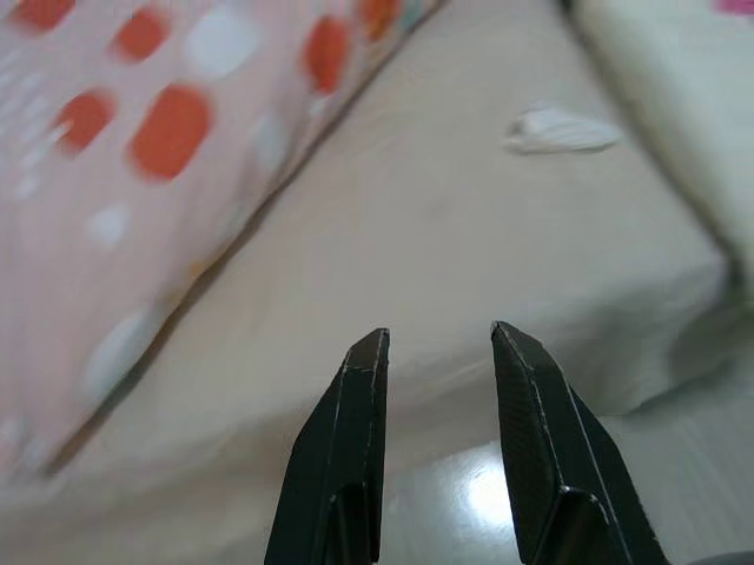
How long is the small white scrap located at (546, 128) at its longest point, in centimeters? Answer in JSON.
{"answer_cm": 8.7}
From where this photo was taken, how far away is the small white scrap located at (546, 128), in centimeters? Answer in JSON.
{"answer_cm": 43.5}
